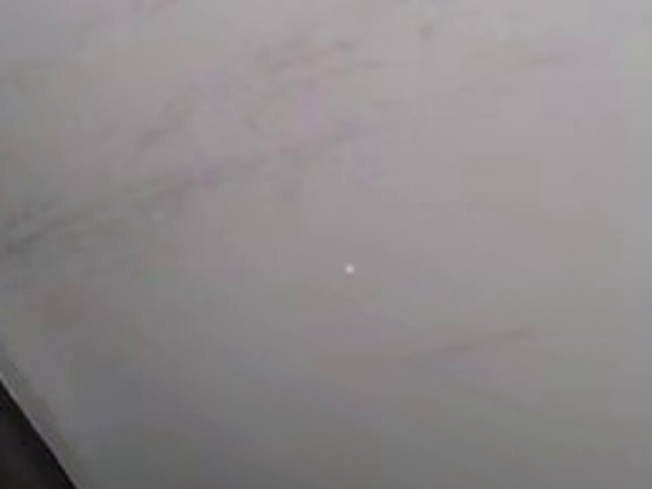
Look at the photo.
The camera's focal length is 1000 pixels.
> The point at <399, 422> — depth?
Roughly 82.1 centimetres
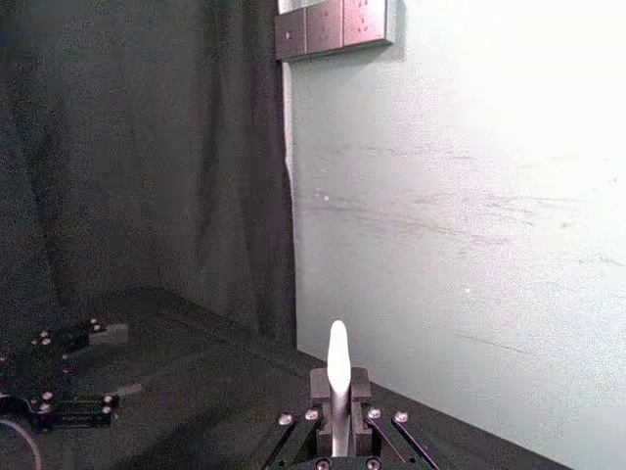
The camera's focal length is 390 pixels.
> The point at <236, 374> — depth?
Roughly 51.0 centimetres
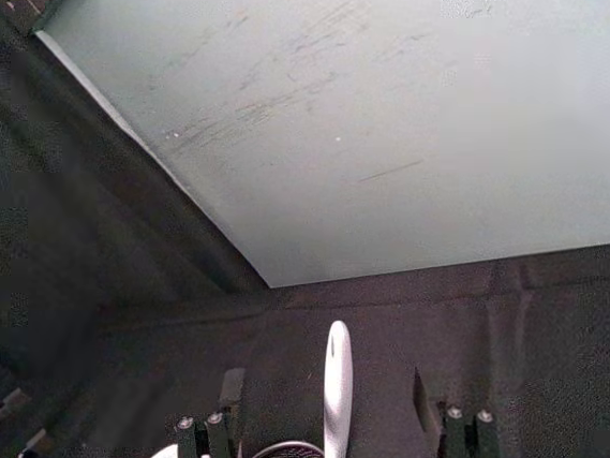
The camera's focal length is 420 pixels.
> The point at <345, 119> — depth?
Roughly 68.5 centimetres
